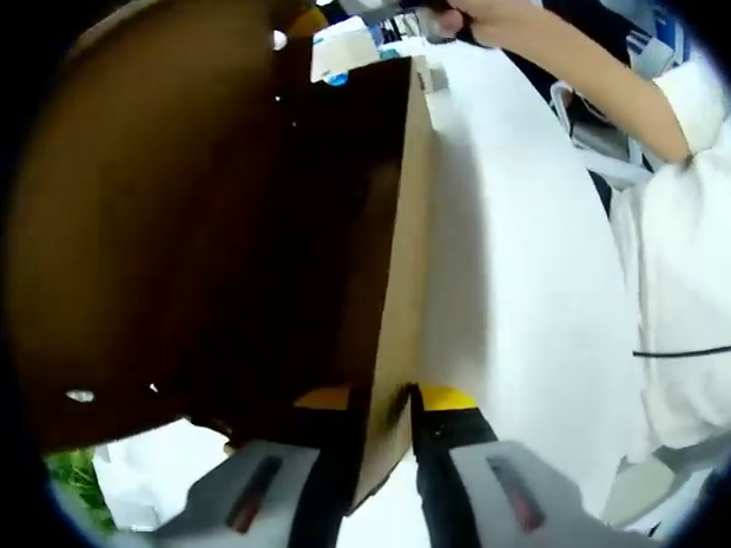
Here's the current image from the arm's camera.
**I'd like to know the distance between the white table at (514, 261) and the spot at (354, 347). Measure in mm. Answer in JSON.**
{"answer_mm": 126}

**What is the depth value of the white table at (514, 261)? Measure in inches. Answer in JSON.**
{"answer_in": 6.0}

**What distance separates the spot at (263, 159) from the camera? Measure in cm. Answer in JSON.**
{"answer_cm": 20.2}

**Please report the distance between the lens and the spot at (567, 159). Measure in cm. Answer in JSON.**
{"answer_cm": 16.0}

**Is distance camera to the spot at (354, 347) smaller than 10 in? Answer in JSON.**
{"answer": true}

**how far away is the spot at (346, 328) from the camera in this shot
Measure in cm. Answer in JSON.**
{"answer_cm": 16.6}

